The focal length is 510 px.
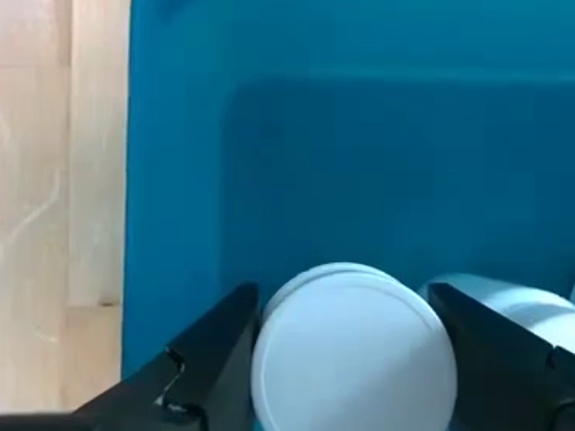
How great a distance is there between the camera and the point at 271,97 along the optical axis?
0.171 metres

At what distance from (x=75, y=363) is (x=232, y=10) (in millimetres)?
122

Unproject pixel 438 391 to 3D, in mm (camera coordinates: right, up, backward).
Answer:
(24, -28, -80)

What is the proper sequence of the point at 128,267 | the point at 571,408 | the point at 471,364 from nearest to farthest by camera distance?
the point at 571,408 < the point at 471,364 < the point at 128,267

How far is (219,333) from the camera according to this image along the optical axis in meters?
0.081

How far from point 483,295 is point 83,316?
4.97 inches

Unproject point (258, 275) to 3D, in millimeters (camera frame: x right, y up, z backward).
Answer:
(-9, -20, -168)

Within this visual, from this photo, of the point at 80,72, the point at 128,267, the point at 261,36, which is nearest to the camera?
the point at 128,267

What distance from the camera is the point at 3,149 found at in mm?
175

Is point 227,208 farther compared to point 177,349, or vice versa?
point 227,208

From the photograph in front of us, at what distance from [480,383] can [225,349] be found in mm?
40

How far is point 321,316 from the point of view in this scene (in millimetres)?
82

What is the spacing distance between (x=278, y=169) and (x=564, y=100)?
0.331ft

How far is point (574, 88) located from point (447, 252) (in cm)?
7.2

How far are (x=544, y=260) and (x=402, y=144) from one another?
0.205 ft

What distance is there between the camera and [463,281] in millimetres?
155

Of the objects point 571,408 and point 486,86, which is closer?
point 571,408

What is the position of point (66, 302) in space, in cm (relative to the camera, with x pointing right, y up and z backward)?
(-7.3, -2.9, -17.1)

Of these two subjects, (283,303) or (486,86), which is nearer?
(283,303)

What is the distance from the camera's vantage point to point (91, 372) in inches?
6.67

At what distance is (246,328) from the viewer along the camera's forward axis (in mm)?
84

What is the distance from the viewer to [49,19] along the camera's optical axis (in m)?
0.177

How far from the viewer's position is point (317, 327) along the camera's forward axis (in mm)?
82
